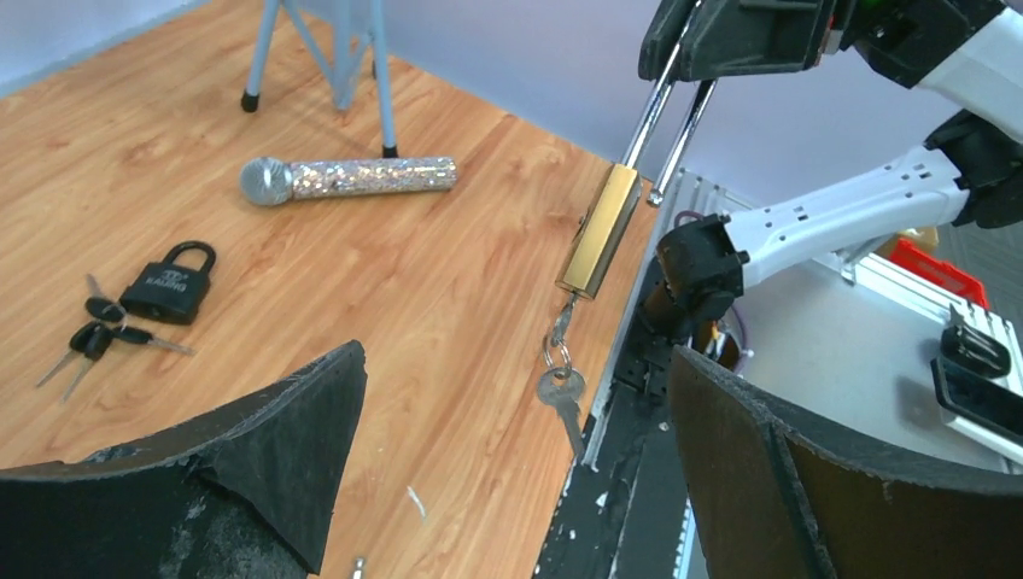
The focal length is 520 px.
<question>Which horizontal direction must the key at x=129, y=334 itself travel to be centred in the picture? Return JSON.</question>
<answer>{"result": "right"}</answer>
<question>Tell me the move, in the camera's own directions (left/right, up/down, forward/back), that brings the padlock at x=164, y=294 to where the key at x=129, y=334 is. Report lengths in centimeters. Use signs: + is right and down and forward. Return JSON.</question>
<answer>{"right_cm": -2.1, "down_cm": 3.4, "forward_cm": -1.2}</answer>
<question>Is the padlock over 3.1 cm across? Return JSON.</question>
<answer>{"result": true}</answer>
